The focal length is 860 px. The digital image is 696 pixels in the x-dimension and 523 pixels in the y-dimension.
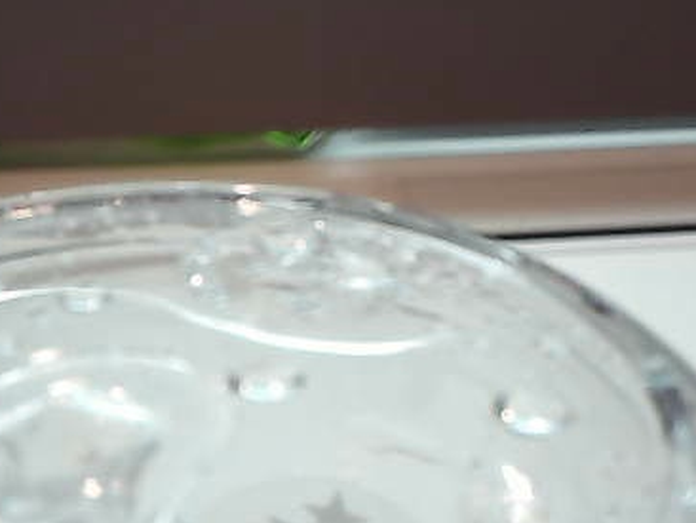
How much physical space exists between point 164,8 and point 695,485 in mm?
372

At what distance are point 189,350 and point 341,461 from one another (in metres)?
0.088

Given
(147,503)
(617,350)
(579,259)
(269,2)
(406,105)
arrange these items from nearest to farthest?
1. (147,503)
2. (617,350)
3. (579,259)
4. (269,2)
5. (406,105)

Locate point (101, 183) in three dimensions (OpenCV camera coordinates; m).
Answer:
(-0.146, -0.046, 0.509)

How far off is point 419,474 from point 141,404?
0.340ft

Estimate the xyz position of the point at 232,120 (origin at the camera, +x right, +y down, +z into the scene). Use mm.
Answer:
(-71, -86, 531)

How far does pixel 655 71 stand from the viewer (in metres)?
0.556

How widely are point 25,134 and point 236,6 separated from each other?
14.8 centimetres

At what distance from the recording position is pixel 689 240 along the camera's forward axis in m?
0.446

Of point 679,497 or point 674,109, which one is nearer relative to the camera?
point 679,497

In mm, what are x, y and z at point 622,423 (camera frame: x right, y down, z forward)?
(96, 57, 307)

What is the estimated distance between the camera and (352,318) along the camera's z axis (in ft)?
1.208

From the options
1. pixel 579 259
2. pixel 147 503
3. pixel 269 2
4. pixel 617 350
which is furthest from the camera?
pixel 269 2

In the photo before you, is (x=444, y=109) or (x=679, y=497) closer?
(x=679, y=497)

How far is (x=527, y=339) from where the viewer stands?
0.359 metres

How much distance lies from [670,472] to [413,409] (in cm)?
8.6

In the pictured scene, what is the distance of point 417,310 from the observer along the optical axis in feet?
1.240

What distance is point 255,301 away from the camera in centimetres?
37.5

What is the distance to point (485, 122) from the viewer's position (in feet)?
1.824

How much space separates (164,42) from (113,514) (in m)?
0.322

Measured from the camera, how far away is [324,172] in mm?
532

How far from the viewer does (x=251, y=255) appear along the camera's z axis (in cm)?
40.5

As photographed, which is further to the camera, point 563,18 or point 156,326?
point 563,18
